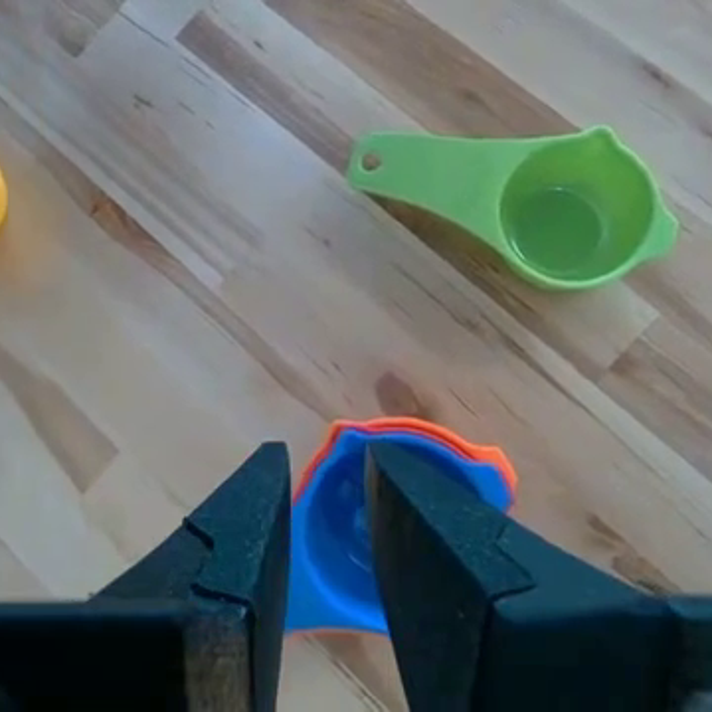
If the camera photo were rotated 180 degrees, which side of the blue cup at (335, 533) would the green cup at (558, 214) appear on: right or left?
left
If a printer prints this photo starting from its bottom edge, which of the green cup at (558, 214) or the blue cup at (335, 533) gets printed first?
the blue cup
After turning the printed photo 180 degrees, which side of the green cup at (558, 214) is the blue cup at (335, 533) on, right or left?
right
